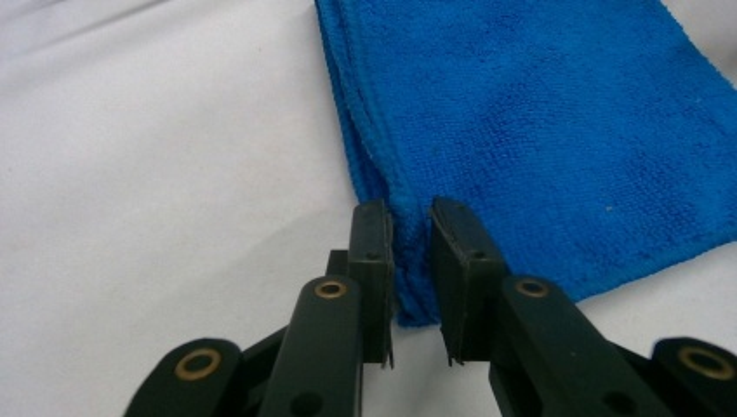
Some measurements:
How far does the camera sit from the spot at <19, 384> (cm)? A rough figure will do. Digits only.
9
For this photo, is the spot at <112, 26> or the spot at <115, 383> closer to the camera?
spot at <115, 383>
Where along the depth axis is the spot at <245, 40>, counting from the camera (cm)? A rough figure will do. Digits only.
15
